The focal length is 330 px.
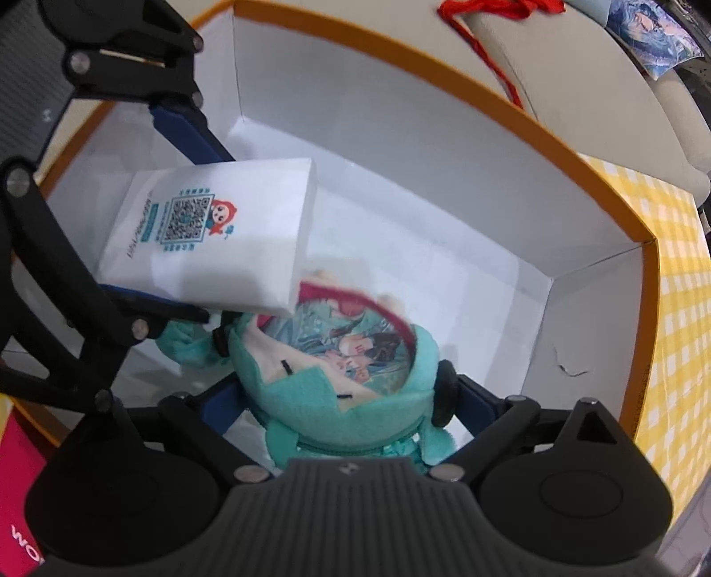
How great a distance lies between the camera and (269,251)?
0.128 metres

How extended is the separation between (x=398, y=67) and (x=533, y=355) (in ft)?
0.704

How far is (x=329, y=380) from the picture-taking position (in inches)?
4.29

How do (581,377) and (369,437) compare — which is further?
(581,377)

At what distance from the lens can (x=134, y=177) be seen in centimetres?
14.8

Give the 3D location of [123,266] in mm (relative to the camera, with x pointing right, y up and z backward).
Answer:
(-106, 15, -128)

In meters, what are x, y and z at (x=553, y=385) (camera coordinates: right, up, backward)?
(0.136, -0.058, -0.188)

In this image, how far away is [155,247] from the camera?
0.130 m

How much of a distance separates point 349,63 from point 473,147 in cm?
8.3

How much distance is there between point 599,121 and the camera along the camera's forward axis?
328 mm

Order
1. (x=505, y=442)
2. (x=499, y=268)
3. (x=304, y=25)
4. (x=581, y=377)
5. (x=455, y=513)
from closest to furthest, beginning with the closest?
(x=455, y=513) < (x=505, y=442) < (x=304, y=25) < (x=581, y=377) < (x=499, y=268)

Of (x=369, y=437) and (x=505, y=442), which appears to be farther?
(x=369, y=437)

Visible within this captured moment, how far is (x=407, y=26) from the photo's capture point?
0.277 metres

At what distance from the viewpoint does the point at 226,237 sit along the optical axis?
0.129 meters

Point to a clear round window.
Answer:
[342,368]

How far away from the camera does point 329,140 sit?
0.705ft

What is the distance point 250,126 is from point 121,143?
0.379 ft

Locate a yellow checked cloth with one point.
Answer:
(680, 275)

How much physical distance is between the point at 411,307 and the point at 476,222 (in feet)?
0.269
